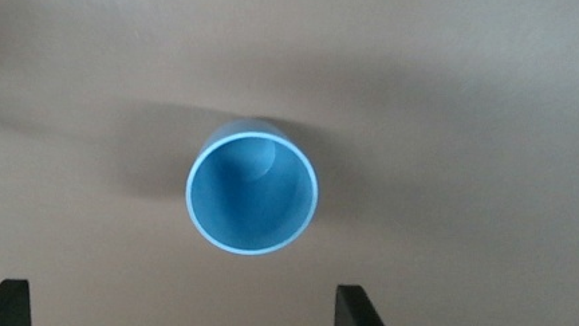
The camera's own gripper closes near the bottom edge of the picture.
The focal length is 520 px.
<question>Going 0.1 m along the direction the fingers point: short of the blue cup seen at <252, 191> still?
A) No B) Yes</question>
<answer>B</answer>
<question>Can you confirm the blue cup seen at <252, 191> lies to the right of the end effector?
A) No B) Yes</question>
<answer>B</answer>
